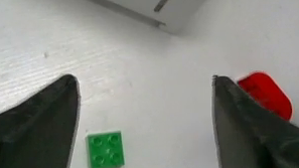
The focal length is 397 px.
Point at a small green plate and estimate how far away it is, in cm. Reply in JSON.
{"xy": [106, 152], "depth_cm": 36.4}
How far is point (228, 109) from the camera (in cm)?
11.1
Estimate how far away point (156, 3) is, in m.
0.391
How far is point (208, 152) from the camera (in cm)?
41.2
